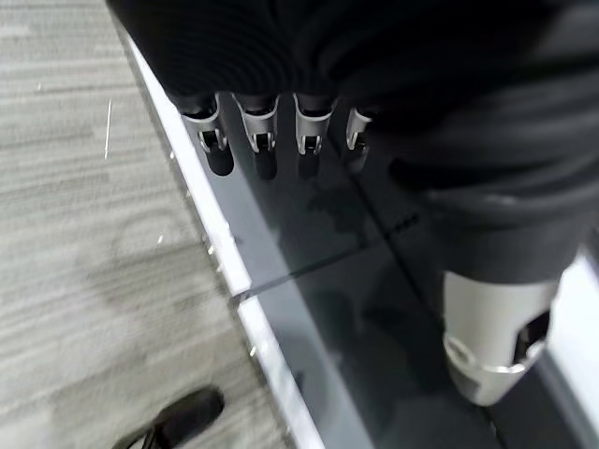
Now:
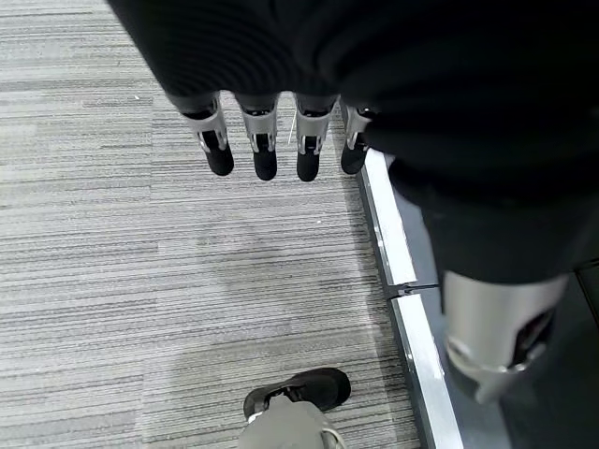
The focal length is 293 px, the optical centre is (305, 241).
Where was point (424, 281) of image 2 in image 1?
[260, 282]
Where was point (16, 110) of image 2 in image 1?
out of view
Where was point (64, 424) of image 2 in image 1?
out of view
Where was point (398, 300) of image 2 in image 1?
[240, 306]
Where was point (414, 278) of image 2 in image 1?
[249, 282]
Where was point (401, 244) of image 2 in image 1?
[234, 252]
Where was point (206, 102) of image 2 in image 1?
on the gripper
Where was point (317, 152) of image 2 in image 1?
on the gripper
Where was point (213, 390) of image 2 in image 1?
out of view
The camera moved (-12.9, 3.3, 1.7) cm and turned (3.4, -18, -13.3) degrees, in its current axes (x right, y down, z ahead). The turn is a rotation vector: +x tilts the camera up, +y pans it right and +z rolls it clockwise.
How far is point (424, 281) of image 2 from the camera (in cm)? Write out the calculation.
In image 1: (260, 282)
Lens distortion: small
Corrected for the turn = (260, 282) rotated by (-3.4, 18, 13.3) degrees = (342, 299)
Parallax in x = 342 - 424 = -82 px
Pixels from centre = 342 - 305 = 37 px
Depth = (focal length · move right - pixels from centre · move ahead) / parallax = (293 · (-12.9) - 37 · 1.7) / (-82) = (-3779.7 - 62.9) / (-82) = -3842.6 / (-82) = 46.9 cm
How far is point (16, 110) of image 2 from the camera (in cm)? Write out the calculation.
In image 1: out of view, so can't triangulate
Depth by eye ≈ 67.8 cm
